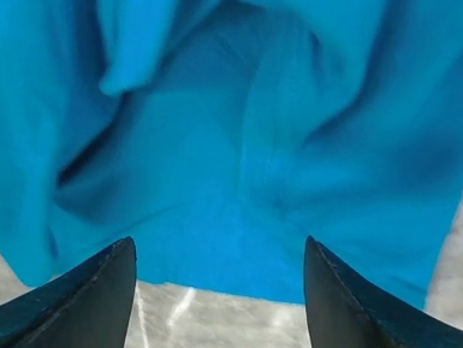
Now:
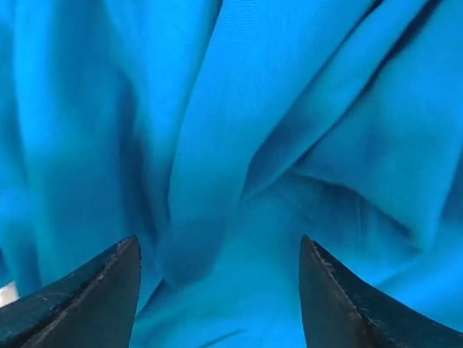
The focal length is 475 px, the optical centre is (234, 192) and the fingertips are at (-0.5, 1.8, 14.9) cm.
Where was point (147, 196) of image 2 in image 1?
[100, 24]
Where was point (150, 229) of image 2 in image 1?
[100, 62]
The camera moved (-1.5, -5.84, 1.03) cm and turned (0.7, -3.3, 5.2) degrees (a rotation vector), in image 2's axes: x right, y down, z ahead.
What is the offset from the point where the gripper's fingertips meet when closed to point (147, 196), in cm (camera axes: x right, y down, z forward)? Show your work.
Match in image 1: (100, 24)
Lens distortion: small
Without the rotation = (100, 24) rotated by (-0.7, 3.3, -5.2) degrees = (116, 44)
Parallax in y = 44 − 196 = -152 px
Pixels from centre = 44 − 192 = -148 px
Depth = (focal length × move down − pixels from centre × move ahead) ÷ parallax = (475 × (-5.84) − (-148) × 1.03) ÷ (-152) = (-2774 − (-152.44)) ÷ (-152) = -2621.56 ÷ (-152) = 17.2 cm
Right of the camera = (x − centre x) × depth ÷ focal length = (147 − 234) × 17.2 ÷ 475 = -3.2 cm
Down from the camera = (y − centre y) × depth ÷ focal length = (196 − 192) × 17.2 ÷ 475 = 0.1 cm
From the fingertips = (right, down, depth) − fingertips = (-3.2, 0.1, 17.2) − (-0.5, 1.8, 14.9) = (-2.7, -1.7, 2.3) cm
Between the fingers? no
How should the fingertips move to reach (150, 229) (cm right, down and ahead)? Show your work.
Match in image 1: (100, 62)
Lens distortion: small
Without the rotation = (100, 62) rotated by (-0.7, 3.3, -5.2) degrees = (119, 81)
Parallax in y = 81 − 229 = -148 px
Pixels from centre = 81 − 192 = -111 px
Depth = (focal length × move down − pixels from centre × move ahead) ÷ parallax = (475 × (-5.84) − (-111) × 1.03) ÷ (-148) = (-2774 − (-114.33)) ÷ (-148) = -2659.67 ÷ (-148) = 18.0 cm
Right of the camera = (x − centre x) × depth ÷ focal length = (150 − 234) × 18.0 ÷ 475 = -3.2 cm
Down from the camera = (y − centre y) × depth ÷ focal length = (229 − 192) × 18.0 ÷ 475 = 1.4 cm
From the fingertips = (right, down, depth) − fingertips = (-3.2, 1.4, 18.0) − (-0.5, 1.8, 14.9) = (-2.7, -0.4, 3.1) cm
Between the fingers? no
